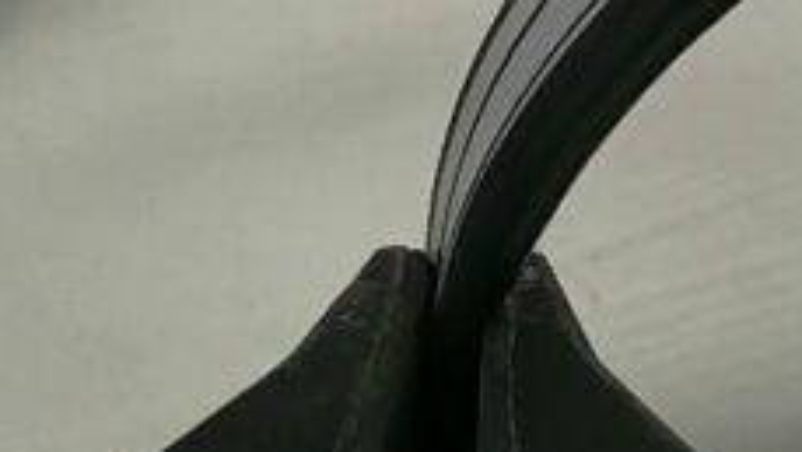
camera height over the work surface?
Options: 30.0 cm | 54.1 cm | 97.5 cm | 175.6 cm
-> 30.0 cm
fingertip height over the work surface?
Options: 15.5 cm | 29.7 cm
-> 15.5 cm
